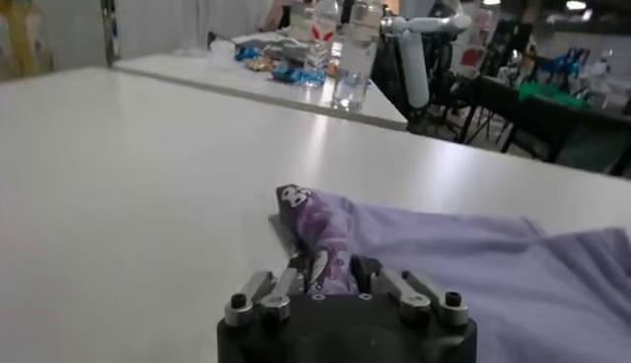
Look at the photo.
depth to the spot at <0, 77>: 53.7cm.
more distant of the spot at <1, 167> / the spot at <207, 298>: The spot at <1, 167>.
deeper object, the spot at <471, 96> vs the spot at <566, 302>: The spot at <471, 96>.
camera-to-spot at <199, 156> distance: 34.4cm.
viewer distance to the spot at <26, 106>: 36.5cm.
